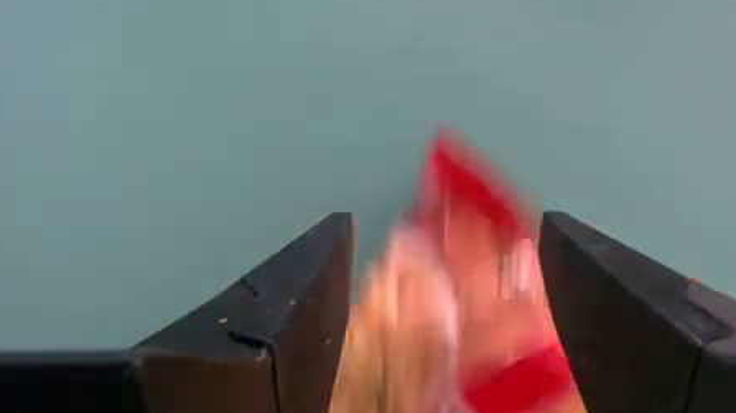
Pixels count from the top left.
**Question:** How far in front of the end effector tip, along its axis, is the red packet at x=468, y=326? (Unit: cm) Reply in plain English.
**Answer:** The remaining forward travel before the fingers are even with the red packet at x=468, y=326 is 2.2 cm.

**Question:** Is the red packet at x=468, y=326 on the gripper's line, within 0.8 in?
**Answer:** no

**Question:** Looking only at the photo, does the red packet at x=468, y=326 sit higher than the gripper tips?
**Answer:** No.

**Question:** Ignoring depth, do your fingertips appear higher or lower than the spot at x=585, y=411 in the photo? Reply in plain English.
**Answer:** The fingertips are higher in the photo.

